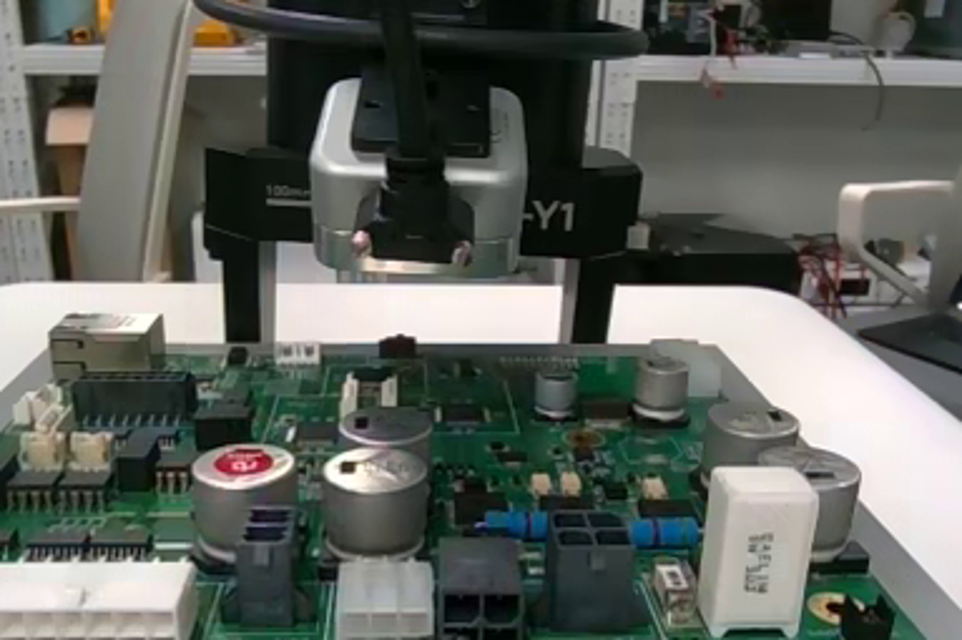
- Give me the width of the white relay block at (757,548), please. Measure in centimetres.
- 1.6 centimetres or so.
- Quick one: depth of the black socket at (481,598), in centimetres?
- That's 14.6 centimetres.
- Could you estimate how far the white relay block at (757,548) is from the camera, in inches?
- Depth: 5.8 inches.
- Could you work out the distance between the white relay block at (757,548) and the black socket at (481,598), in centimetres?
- Looks like 4.2 centimetres.
